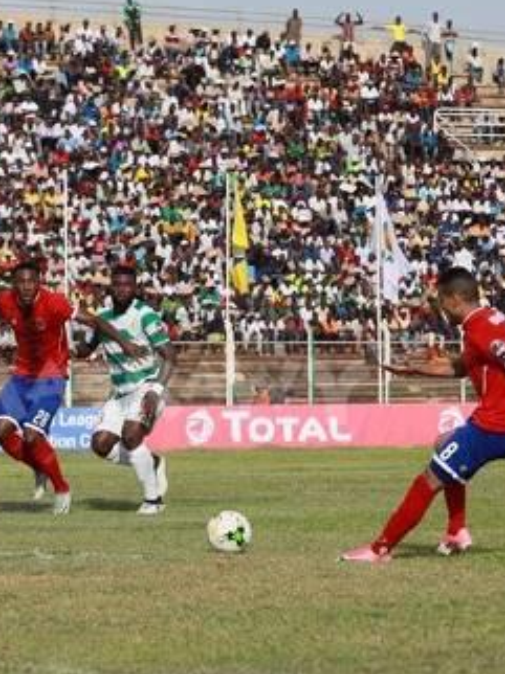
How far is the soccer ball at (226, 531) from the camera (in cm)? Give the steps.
Edges: (205, 531), (252, 531)
Physical size ≈ 32.9 cm
Apparent size = 252 - 205 = 47 px
Focal length ≈ 2460 px
Distance from the camera = focal length · physical size / apparent size = 2460 · 32.9 / 47 = 1722.0 cm
